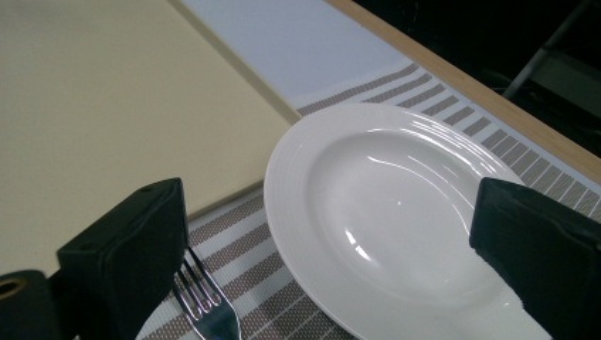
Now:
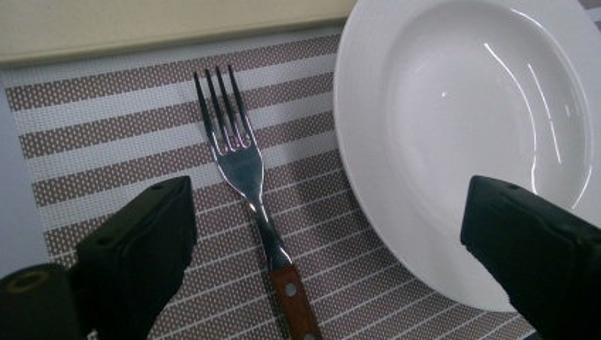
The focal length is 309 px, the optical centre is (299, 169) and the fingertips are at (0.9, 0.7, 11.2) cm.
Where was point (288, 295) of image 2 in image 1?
out of view
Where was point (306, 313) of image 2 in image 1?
out of view
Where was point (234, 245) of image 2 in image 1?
out of view
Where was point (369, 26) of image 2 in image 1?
[281, 179]
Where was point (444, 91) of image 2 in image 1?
[365, 199]
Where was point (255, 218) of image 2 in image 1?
out of view
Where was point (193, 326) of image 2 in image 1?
out of view
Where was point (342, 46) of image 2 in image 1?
[266, 199]
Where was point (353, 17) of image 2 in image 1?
[268, 177]
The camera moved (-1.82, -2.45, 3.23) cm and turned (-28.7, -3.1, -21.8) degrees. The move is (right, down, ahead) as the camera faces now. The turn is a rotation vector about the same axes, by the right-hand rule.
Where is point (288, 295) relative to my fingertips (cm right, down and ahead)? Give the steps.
Same point in image 1: out of view, so can't triangulate
Depth by eye: about 15.3 cm
Right of the camera = (x - centre x) * depth / focal length = (288 - 299) * 15.3 / 309 = -0.5 cm
Down from the camera = (y - centre y) * depth / focal length = (295 - 169) * 15.3 / 309 = 6.2 cm
From the fingertips = (right, down, depth) - fingertips = (-0.5, 6.2, 15.3) - (0.9, 0.7, 11.2) = (-1.4, 5.5, 4.1) cm
Between the fingers? no
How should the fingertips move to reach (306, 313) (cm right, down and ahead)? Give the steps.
Same point in image 1: out of view, so can't triangulate
Depth by eye: about 15.5 cm
Right of the camera = (x - centre x) * depth / focal length = (306 - 299) * 15.5 / 309 = 0.4 cm
Down from the camera = (y - centre y) * depth / focal length = (313 - 169) * 15.5 / 309 = 7.2 cm
From the fingertips = (right, down, depth) - fingertips = (0.4, 7.2, 15.5) - (0.9, 0.7, 11.2) = (-0.5, 6.5, 4.3) cm
Between the fingers? no
